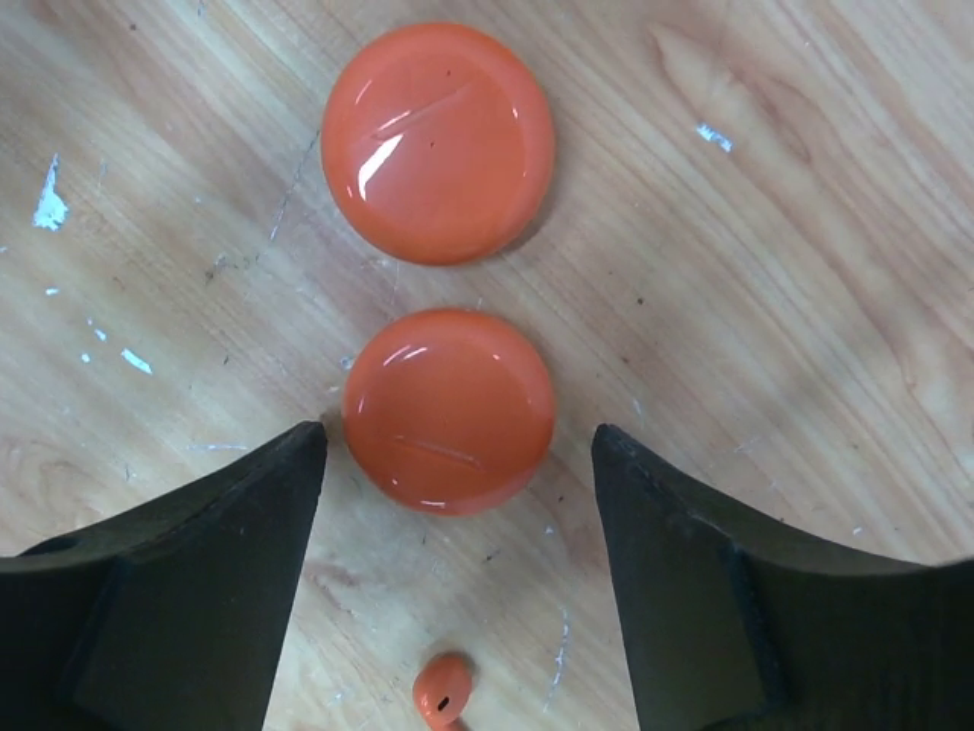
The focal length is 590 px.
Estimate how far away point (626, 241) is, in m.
0.14
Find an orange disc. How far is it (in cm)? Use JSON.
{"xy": [437, 133], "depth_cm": 11.8}
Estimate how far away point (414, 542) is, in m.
0.16
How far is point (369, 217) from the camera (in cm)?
12.6
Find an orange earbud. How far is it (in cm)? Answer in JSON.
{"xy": [445, 684], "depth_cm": 15.9}
